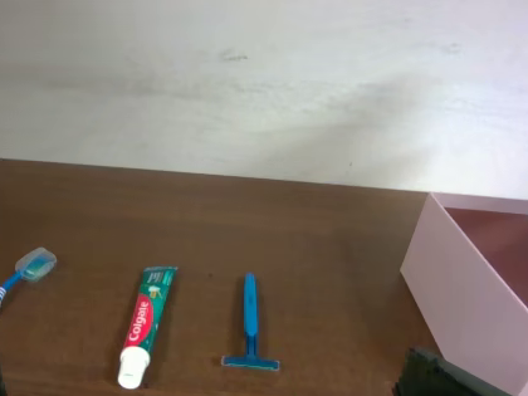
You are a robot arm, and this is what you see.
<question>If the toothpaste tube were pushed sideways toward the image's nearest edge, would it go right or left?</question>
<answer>left</answer>
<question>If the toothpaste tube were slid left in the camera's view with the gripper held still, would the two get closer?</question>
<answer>no</answer>
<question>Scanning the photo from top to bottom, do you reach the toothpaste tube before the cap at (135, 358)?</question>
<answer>yes</answer>
